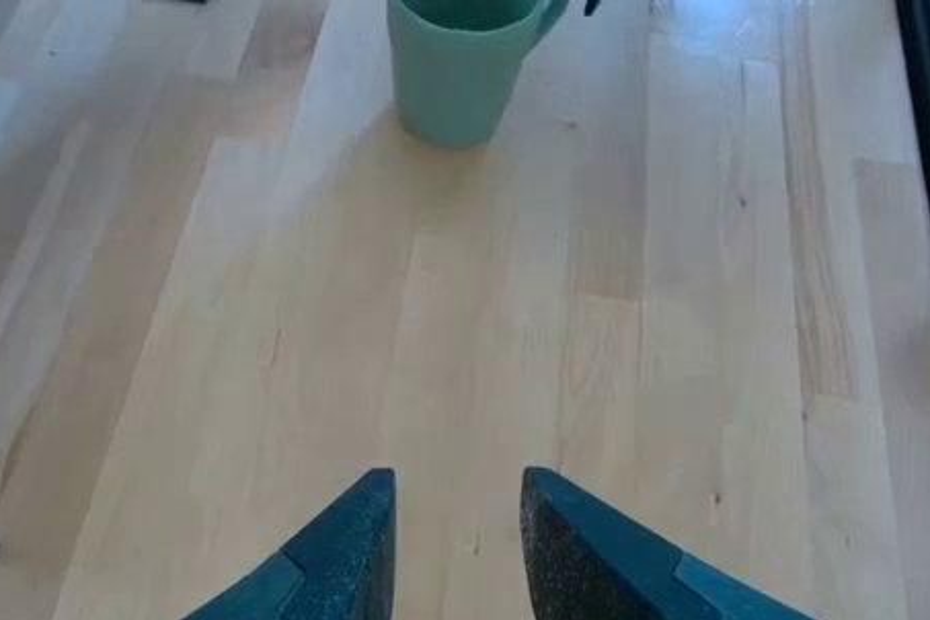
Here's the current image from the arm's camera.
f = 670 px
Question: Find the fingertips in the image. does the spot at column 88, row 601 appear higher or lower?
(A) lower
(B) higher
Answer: A

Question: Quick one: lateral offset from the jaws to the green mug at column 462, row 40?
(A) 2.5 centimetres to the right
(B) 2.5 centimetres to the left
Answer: A

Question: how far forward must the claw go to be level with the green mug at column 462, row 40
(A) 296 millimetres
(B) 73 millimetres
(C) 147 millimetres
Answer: A

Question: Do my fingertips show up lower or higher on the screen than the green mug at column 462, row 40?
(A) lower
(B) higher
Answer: A

